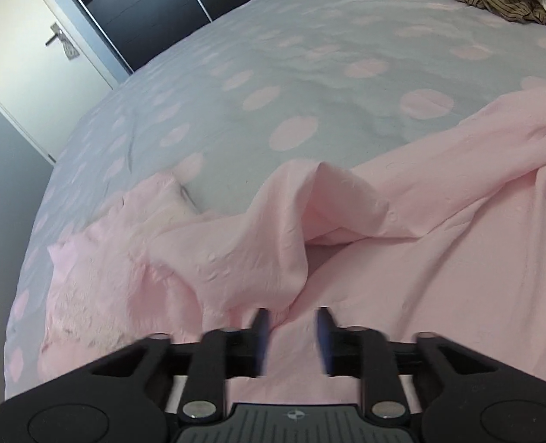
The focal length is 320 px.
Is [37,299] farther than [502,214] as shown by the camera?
Yes

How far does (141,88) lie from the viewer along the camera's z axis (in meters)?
1.013

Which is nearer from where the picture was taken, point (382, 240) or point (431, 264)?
point (431, 264)

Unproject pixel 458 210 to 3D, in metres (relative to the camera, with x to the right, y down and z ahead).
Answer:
(0.160, -0.011, 0.246)

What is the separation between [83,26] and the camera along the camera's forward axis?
168.7 centimetres

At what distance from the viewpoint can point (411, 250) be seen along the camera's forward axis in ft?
0.815

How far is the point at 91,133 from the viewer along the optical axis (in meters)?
0.997

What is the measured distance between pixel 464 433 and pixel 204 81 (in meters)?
0.814

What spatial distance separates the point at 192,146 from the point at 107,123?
62.4cm

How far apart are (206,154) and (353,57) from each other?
1.014 feet

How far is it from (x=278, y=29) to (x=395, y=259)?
79.3cm

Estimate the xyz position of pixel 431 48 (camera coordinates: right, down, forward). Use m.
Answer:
(0.262, -0.299, 0.441)

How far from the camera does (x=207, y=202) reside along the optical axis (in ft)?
1.351

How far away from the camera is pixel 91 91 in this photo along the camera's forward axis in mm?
2035

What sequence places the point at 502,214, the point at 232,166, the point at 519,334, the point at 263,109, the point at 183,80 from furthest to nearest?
the point at 183,80, the point at 263,109, the point at 232,166, the point at 502,214, the point at 519,334

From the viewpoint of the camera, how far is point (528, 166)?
23.1cm

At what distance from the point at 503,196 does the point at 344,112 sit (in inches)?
9.51

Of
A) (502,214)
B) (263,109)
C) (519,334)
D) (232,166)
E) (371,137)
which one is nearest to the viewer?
(519,334)

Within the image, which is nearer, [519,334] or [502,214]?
[519,334]

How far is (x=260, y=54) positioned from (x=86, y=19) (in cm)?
195.2

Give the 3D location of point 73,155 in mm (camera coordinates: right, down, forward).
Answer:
(-712, -242, 969)

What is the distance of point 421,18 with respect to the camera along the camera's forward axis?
0.530 meters

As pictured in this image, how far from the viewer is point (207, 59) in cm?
86.0
